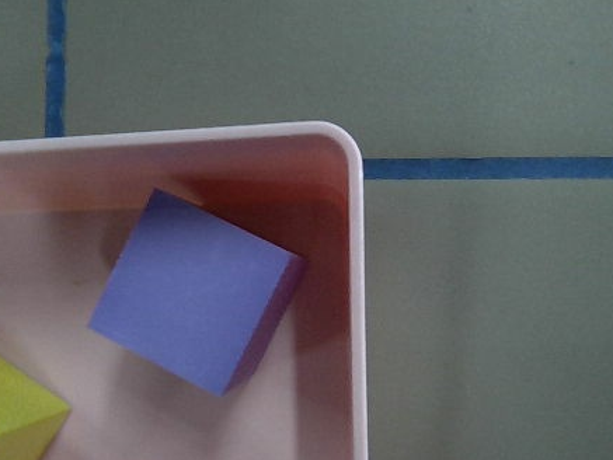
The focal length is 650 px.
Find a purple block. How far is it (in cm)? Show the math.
Pixel: (197, 296)
Edges: (161, 365), (231, 225)
Size in pixels = √((231 - 161)² + (365 - 225)²) = 157 px
Physical size ≈ 6.1 cm
Depth = focal length × physical size / size in pixels = 650 × 6.1 / 157 = 25.3 cm
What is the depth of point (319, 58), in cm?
31.1
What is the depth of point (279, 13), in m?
0.314
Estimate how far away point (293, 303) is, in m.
0.306
